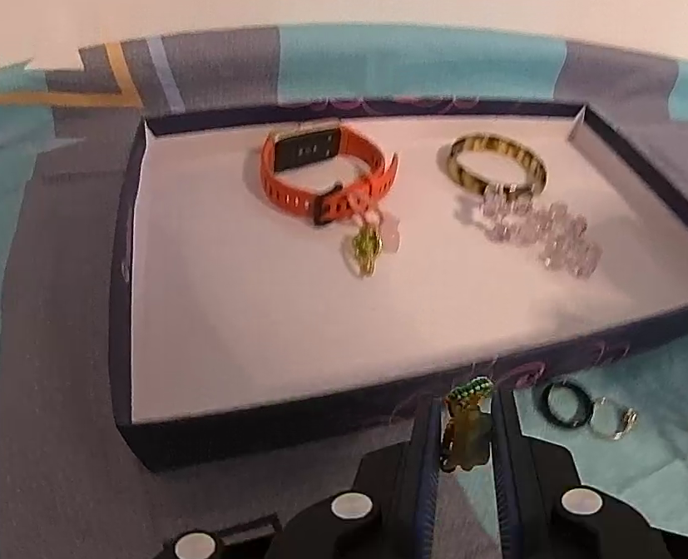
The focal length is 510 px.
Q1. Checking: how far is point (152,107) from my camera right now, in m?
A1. Roughly 0.331 metres

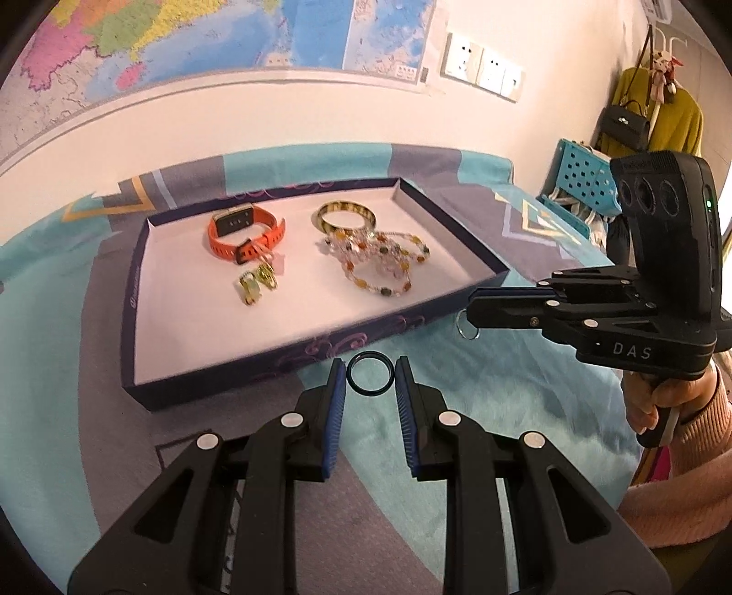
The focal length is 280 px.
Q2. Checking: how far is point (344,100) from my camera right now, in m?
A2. Roughly 0.325 metres

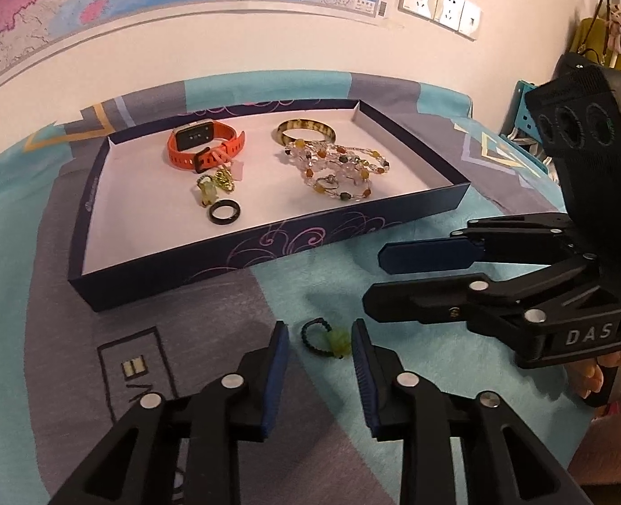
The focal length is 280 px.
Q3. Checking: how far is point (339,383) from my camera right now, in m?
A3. Roughly 0.122 metres

